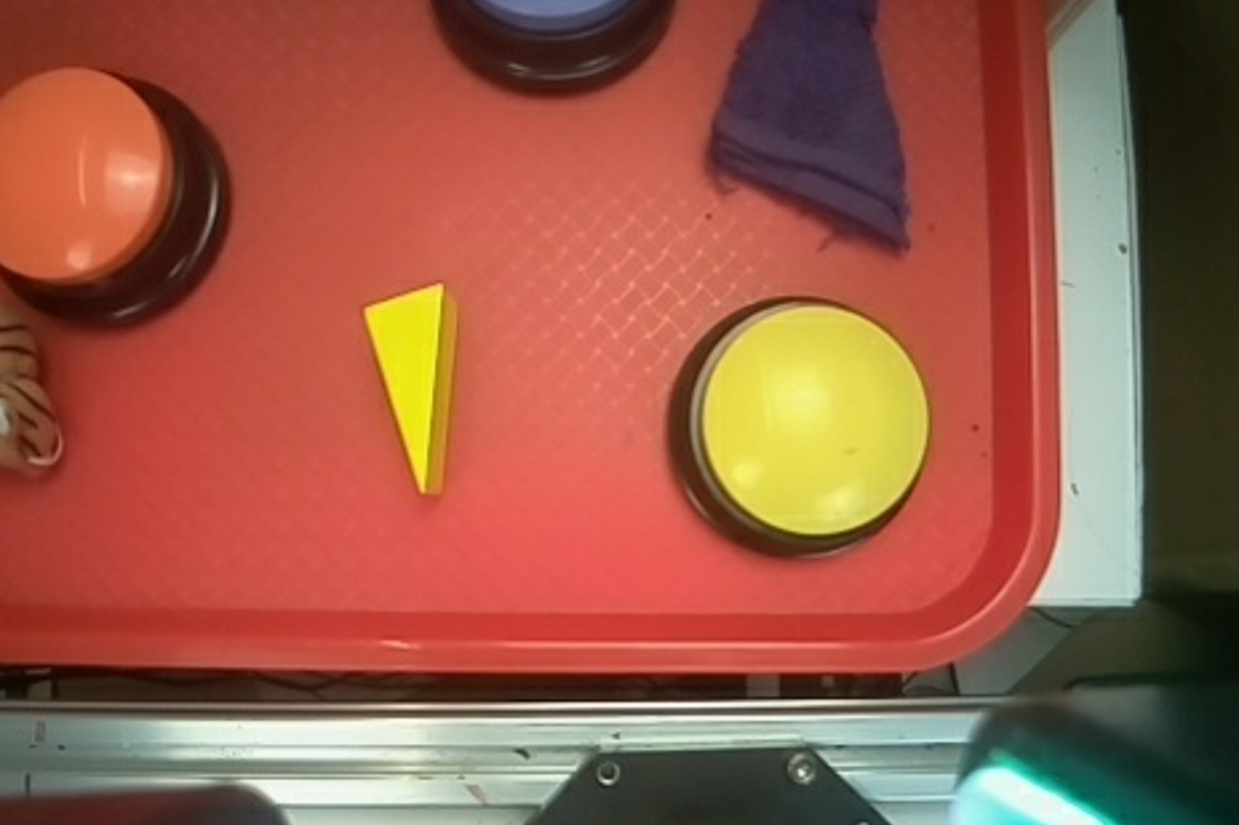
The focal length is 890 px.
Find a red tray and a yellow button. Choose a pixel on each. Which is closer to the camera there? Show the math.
Red tray: at (228, 596), depth ≈ 28.8 cm
Yellow button: at (810, 420), depth ≈ 26.2 cm
Comparison: 26.2 < 28.8
Closer: yellow button
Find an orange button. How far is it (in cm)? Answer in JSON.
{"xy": [73, 185], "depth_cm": 26.2}
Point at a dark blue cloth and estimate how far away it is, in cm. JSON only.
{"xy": [821, 76], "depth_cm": 28.9}
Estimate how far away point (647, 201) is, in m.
0.29
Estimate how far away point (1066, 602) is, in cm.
28.8
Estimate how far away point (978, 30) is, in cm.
29.6
